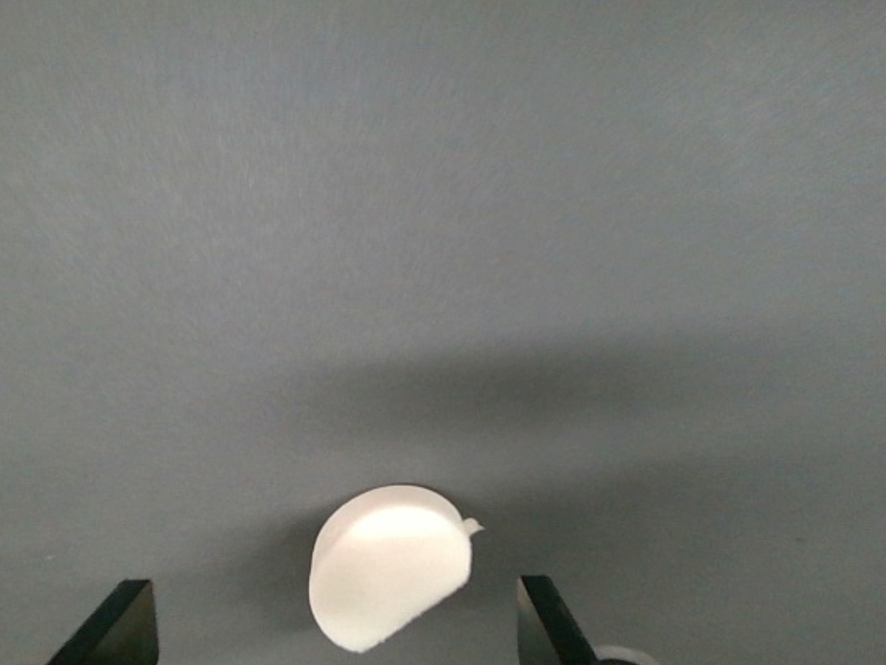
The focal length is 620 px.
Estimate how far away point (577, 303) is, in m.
0.235
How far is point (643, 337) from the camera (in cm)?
23.8
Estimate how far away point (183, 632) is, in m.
0.257
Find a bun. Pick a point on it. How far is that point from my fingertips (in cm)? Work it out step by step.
Where the fingertips would meet: at (339, 618), depth ≈ 16.4 cm
Bun: at (390, 564), depth ≈ 23.3 cm
Ahead = object depth − fingertip depth = 23.3 − 16.4 = 6.9 cm
Right of the fingertips ≈ 1.5 cm
Down from the fingertips ≈ 0.6 cm
Straight-line distance = √(ahead² + right² + down²) = √(6.9² + 1.5² + 0.6²) = 7.1 cm
